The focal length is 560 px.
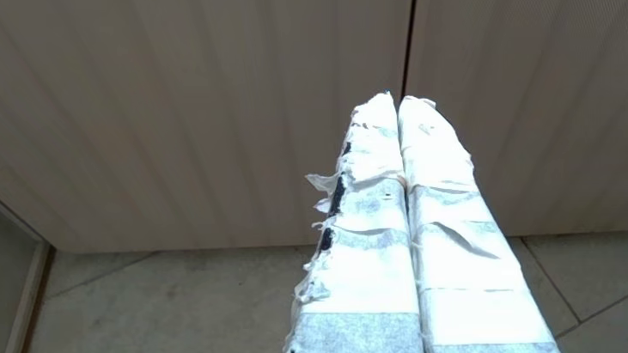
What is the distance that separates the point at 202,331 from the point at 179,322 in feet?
0.110

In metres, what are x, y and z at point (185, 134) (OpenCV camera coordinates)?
(-0.111, -0.037, 0.492)

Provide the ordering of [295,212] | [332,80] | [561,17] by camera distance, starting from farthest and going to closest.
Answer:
[295,212]
[332,80]
[561,17]

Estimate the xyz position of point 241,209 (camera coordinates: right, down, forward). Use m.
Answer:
(-0.079, 0.035, 0.626)

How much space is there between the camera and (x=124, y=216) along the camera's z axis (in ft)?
2.102

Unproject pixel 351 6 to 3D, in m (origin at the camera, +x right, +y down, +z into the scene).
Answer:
(0.025, -0.112, 0.361)

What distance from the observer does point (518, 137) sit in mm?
505

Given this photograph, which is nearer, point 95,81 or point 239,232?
point 95,81

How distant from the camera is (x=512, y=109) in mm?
466

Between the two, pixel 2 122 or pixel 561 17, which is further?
pixel 2 122

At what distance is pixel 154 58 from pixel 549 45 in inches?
11.34

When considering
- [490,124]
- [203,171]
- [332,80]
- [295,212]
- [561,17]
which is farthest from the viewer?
[295,212]

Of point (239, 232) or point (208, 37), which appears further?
point (239, 232)

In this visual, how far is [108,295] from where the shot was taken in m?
0.757

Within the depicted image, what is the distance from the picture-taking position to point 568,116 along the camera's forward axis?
475 millimetres

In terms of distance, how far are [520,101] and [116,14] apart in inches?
12.49

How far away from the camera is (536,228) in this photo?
0.696 metres

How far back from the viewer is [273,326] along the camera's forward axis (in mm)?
722

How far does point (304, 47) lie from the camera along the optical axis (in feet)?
1.299

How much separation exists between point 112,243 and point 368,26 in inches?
18.62

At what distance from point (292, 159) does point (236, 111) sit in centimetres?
9.0

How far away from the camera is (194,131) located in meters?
0.490

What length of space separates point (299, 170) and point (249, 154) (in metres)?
0.056
